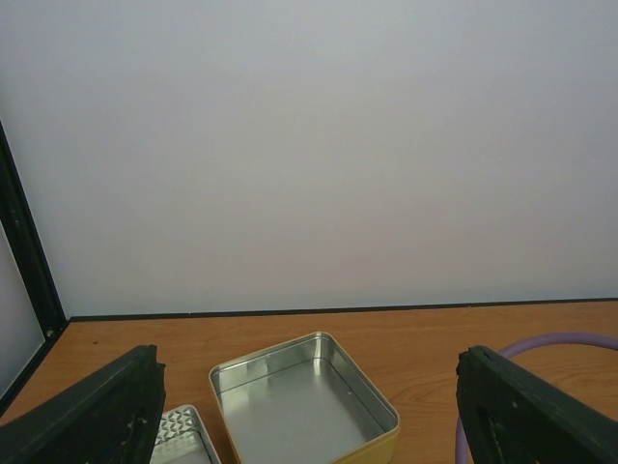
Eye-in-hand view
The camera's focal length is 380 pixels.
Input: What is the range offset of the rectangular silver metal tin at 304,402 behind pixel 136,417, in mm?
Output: 428
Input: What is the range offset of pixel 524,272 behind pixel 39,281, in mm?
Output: 111
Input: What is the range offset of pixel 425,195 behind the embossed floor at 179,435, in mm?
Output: 187
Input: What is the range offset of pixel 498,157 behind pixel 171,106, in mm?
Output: 82
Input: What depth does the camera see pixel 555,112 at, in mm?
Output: 597
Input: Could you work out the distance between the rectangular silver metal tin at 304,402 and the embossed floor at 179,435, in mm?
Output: 163
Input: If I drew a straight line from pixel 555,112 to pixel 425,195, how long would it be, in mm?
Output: 239
